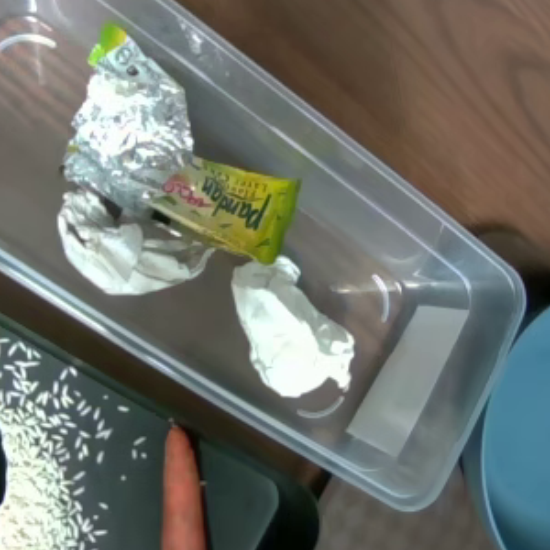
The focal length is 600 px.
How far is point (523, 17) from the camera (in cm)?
45.5
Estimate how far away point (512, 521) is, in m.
0.40
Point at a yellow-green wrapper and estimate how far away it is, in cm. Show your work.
Position in the image: (230, 202)
Edges: (167, 182), (288, 224)
Apparent size = √((288 - 167)² + (224 - 182)²) = 128 px
True size ≈ 6.8 cm
Depth = focal length × true size / apparent size = 600 × 6.8 / 128 = 31.9 cm
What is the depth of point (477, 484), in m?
0.36
